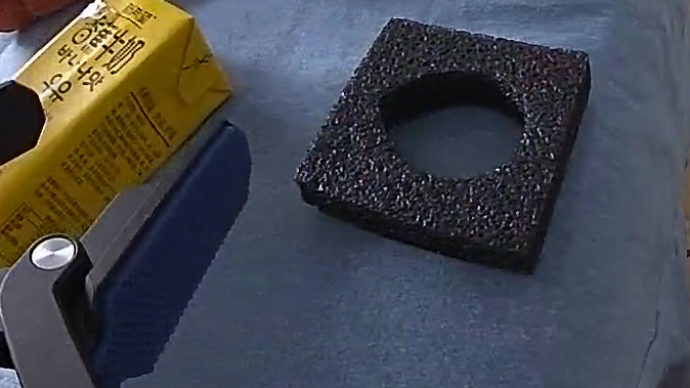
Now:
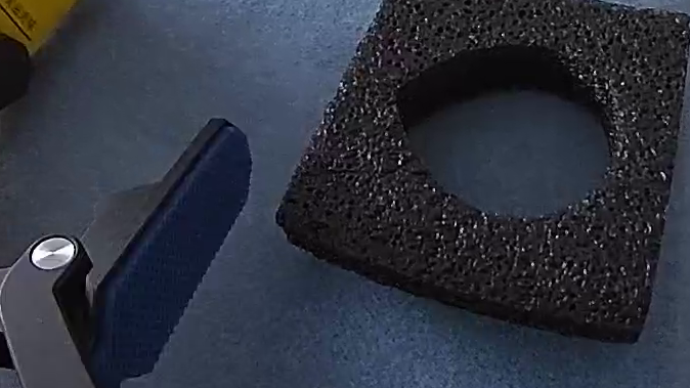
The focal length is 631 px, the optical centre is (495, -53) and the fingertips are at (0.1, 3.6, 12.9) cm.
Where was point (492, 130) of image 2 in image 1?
[450, 130]
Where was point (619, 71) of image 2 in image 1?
[531, 88]
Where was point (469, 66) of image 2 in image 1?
[431, 85]
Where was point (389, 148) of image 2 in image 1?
[371, 134]
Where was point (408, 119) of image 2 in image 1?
[390, 118]
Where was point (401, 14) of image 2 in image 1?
[386, 50]
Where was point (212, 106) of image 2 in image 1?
[246, 117]
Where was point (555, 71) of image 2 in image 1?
[492, 90]
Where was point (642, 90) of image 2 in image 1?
[545, 101]
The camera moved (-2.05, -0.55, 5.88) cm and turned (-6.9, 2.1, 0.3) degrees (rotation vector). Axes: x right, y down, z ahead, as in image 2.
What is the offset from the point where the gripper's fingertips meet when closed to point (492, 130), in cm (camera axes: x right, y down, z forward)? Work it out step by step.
Same point in image 1: (450, 130)
Lens distortion: small
With the camera's turn undone = (450, 130) rotated by (6.9, -2.1, -0.3) degrees = (429, 51)
Shift in y = 51 − 130 = -79 px
Pixels from centre = 51 − (-53) = 104 px
Depth = (focal length × move down − pixels from centre × move ahead) ÷ shift = (631 × (-0.55) − 104 × 5.88) ÷ (-79) = (-347.05 − 611.52) ÷ (-79) = -958.57 ÷ (-79) = 12.1 cm
Right of the camera = (x − centre x) × depth ÷ focal length = (492 − 495) × 12.1 ÷ 631 = -0.1 cm
Down from the camera = (y − centre y) × depth ÷ focal length = (130 − (-53)) × 12.1 ÷ 631 = 3.5 cm
Offset = (right, down, depth) − fingertips = (-0.1, 3.5, 12.1) − (0.1, 3.6, 12.9) = (-0.2, -0.1, -0.8) cm
Would closing now pinch that exact spot? yes
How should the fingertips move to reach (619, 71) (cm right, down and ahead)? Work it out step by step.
Same point in image 1: (531, 88)
Lens distortion: small
With the camera's turn undone = (531, 88) rotated by (6.9, -2.1, -0.3) degrees = (508, 10)
Shift in x = 508 − 619 = -111 px
Pixels from centre = 508 − 495 = 13 px
Depth = (focal length × move right − pixels from centre × move ahead) ÷ shift = (631 × (-2.05) − 13 × 5.88) ÷ (-111) = (-1293.55 − 76.44) ÷ (-111) = -1369.99 ÷ (-111) = 12.3 cm
Right of the camera = (x − centre x) × depth ÷ focal length = (619 − 495) × 12.3 ÷ 631 = 2.4 cm
Down from the camera = (y − centre y) × depth ÷ focal length = (71 − (-53)) × 12.3 ÷ 631 = 2.4 cm
Offset = (right, down, depth) − fingertips = (2.4, 2.4, 12.3) − (0.1, 3.6, 12.9) = (2.3, -1.2, -0.6) cm
Would closing now pinch that exact spot? maybe
